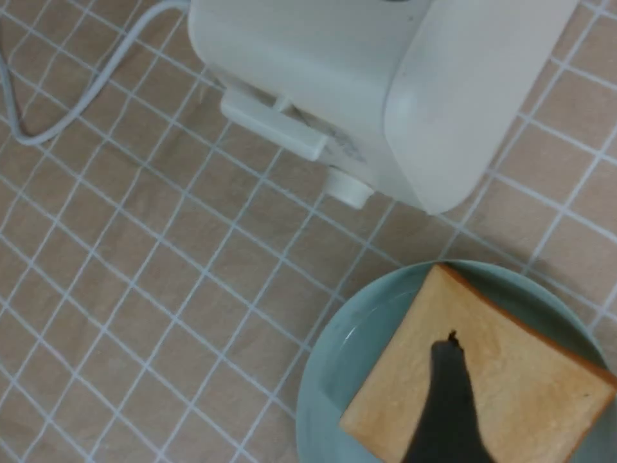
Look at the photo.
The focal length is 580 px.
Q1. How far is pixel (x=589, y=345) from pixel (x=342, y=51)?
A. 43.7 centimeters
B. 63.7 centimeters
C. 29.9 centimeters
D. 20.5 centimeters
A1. D

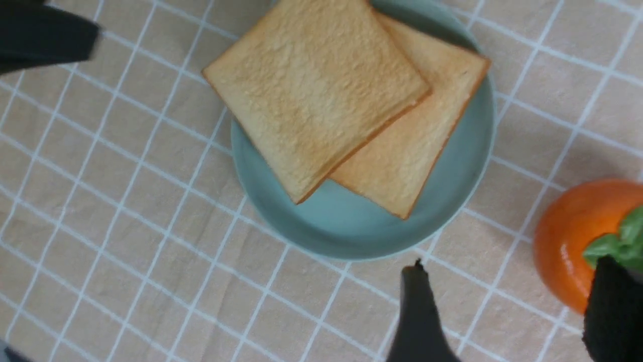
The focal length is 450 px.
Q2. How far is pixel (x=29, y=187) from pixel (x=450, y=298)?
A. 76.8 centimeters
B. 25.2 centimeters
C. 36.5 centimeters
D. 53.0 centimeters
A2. C

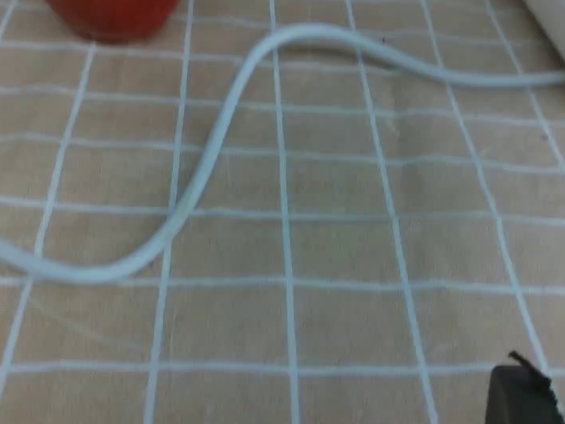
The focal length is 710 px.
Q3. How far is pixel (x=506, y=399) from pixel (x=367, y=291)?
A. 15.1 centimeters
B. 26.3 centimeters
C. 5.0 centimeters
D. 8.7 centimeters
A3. A

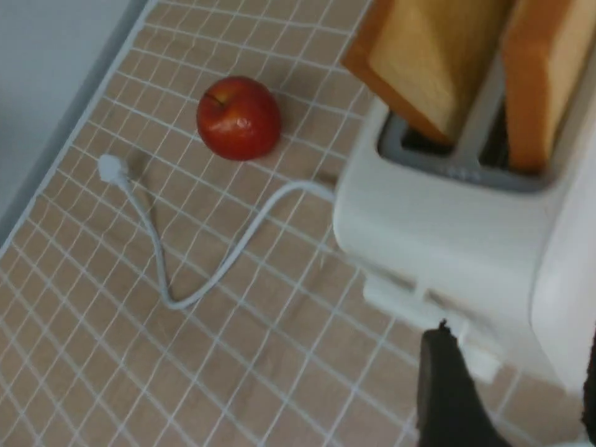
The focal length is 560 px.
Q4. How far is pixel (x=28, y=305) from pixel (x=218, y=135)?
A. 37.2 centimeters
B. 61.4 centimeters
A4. A

